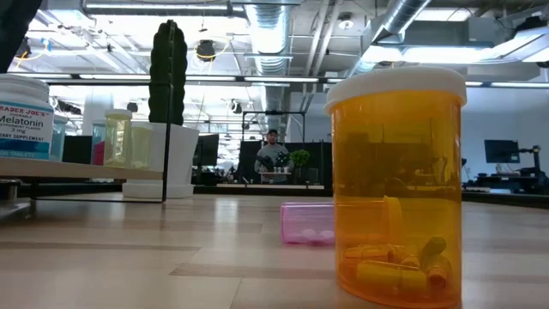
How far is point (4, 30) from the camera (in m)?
0.383
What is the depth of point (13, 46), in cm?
40.3
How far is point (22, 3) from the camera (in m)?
0.394
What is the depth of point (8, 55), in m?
0.400
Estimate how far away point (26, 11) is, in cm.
40.3
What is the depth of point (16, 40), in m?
0.405
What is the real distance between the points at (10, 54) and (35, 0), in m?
0.088
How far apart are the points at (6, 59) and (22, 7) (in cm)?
7.8
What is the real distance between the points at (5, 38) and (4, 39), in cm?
0.3
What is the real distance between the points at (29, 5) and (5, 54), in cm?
7.9
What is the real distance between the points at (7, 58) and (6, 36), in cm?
3.1
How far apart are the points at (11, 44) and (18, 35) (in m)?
0.016
